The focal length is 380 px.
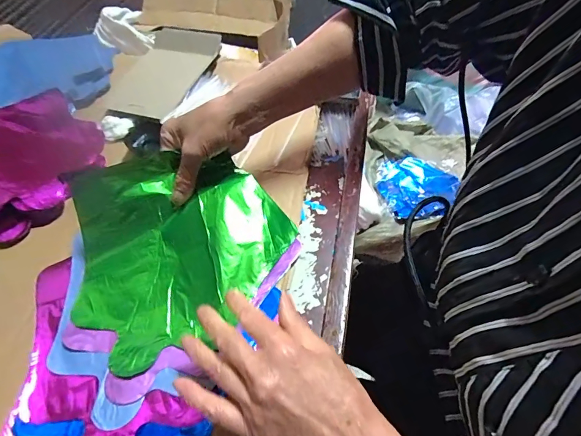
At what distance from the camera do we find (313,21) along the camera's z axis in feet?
3.586

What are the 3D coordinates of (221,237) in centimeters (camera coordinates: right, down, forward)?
(-7.2, 2.0, 39.4)

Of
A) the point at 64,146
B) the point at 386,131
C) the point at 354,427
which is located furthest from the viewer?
the point at 386,131

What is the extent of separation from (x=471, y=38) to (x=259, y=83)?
203 millimetres

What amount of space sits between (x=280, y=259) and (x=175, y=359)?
0.140 m

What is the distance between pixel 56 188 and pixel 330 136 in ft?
1.165

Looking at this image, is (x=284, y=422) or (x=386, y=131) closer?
(x=284, y=422)

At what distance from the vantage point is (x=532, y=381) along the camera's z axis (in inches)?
7.04

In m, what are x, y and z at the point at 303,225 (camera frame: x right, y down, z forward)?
(0.015, 0.009, 0.438)

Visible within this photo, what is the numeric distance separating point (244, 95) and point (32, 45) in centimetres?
53.7

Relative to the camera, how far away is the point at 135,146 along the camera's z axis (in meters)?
0.517

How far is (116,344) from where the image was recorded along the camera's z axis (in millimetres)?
354

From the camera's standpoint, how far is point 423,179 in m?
1.105

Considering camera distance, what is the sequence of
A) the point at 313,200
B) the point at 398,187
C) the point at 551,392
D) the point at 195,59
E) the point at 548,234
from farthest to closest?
the point at 398,187
the point at 195,59
the point at 313,200
the point at 548,234
the point at 551,392

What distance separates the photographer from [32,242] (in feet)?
1.451

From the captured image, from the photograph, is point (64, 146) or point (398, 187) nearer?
point (64, 146)

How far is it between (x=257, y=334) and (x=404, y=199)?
0.848 metres

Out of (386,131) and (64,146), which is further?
(386,131)

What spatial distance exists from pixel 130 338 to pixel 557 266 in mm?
344

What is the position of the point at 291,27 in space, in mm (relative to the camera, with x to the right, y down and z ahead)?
(4, -543, 1068)

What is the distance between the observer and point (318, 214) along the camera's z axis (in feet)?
1.470

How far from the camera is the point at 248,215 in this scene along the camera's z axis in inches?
16.39

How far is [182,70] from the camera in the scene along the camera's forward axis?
62.7 cm
